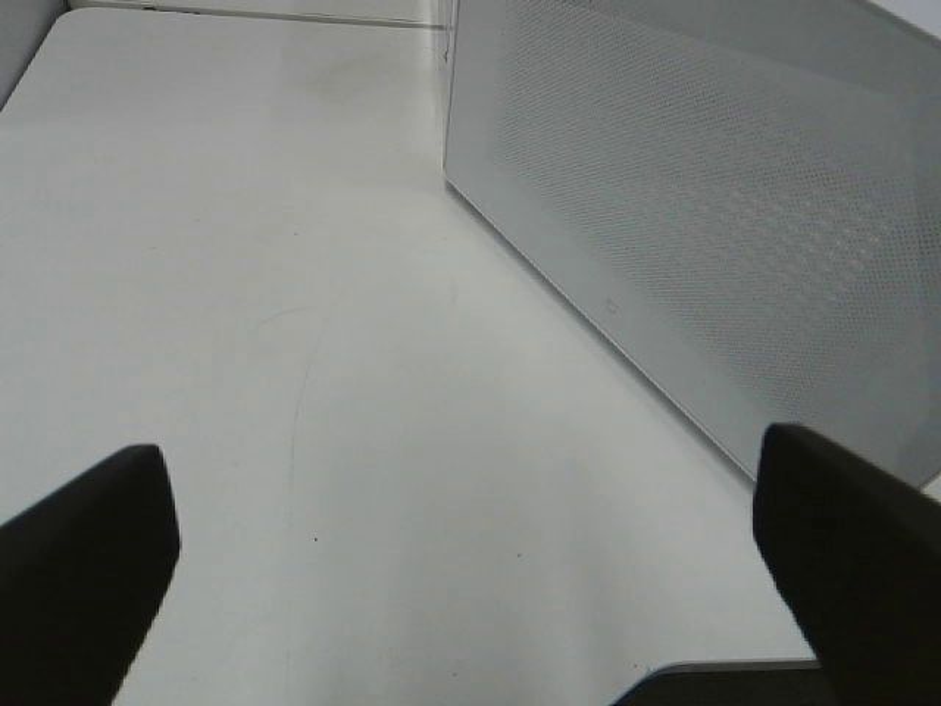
Q1. Estimate the distance from the fingertips to the white microwave at (713, 169). (in metres)
A1. 0.260 m

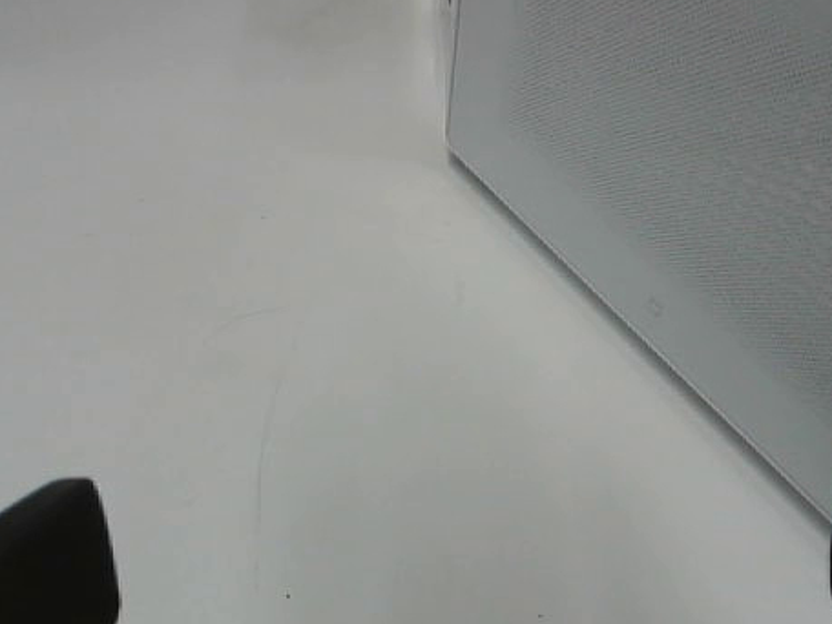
Q2. Estimate the distance from the fingertips to the white microwave at (781, 135). (in metres)
A2. 0.260 m

